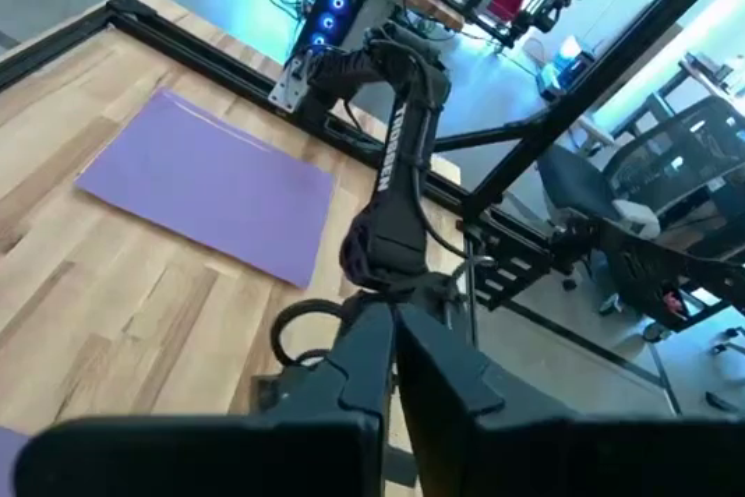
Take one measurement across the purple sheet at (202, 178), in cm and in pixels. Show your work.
Real span ≈ 31.3 cm
Endpoints: (118, 136), (319, 237)
Span in pixels = √((319 - 118)² + (237 - 136)²) = 225 px
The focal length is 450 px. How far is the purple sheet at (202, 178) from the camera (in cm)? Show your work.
Distance from the camera = focal length · real span / span in pixels = 450 · 31.3 / 225 = 62.6 cm
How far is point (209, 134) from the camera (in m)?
0.71
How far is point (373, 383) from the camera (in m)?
0.07
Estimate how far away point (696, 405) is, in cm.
265.3
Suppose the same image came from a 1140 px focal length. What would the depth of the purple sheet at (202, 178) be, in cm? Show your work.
Distance from the camera = focal length · real span / span in pixels = 1140 · 31.3 / 225 = 158.6 cm
